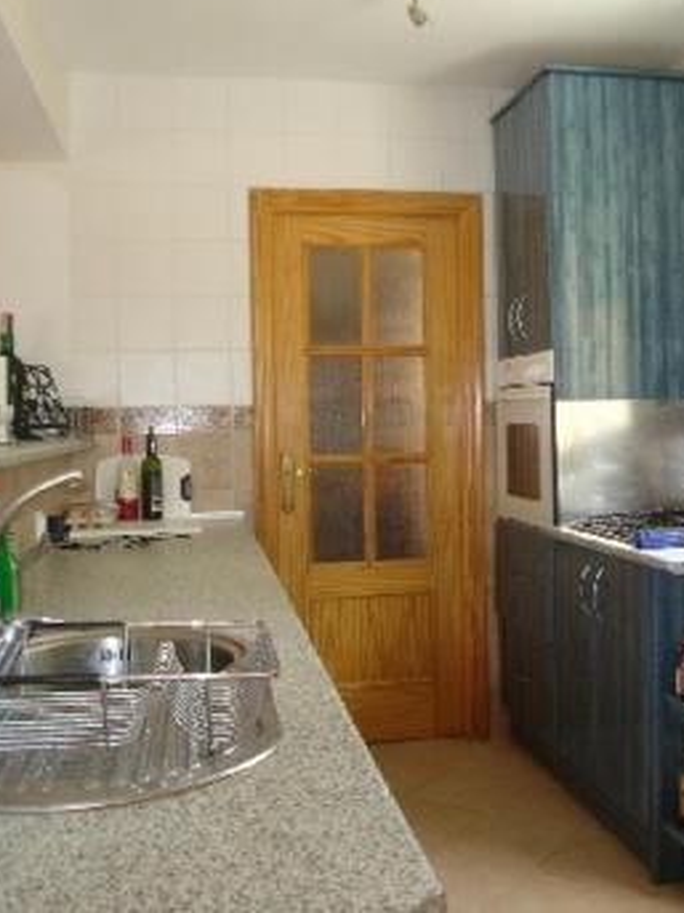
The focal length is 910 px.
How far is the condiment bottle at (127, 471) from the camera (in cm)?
288.7
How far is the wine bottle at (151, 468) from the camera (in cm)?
289.1
